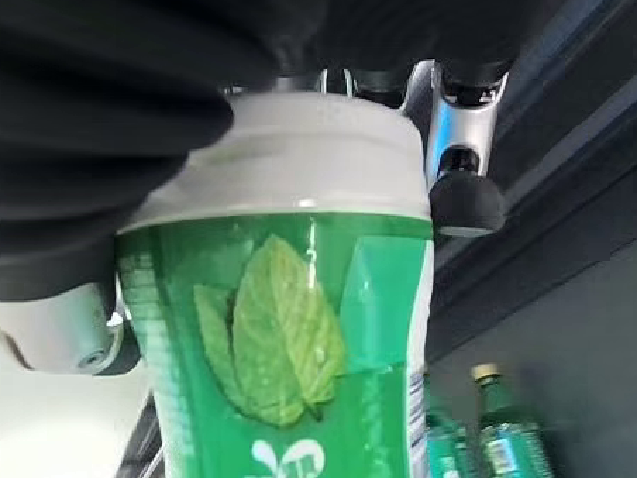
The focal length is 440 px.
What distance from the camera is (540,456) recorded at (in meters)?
0.45

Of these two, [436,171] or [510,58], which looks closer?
[510,58]

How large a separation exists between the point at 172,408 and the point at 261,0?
0.06 metres

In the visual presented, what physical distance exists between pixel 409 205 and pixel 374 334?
25 millimetres

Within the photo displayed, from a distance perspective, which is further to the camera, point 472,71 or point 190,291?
point 472,71

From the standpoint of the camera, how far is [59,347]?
0.265 feet

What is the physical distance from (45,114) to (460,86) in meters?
0.09

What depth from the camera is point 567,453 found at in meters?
0.44

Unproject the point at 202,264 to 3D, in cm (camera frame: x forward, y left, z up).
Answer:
(7.0, 1.8, -0.4)

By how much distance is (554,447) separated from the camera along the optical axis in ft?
1.47

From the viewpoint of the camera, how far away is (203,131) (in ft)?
0.21

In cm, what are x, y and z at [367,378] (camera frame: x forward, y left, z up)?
(7.7, -0.9, -2.5)

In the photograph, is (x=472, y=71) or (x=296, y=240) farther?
(x=472, y=71)

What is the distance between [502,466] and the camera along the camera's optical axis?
0.45 meters

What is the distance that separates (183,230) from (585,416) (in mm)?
488

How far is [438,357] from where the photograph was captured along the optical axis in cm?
59.7

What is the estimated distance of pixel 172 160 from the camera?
2.71 inches
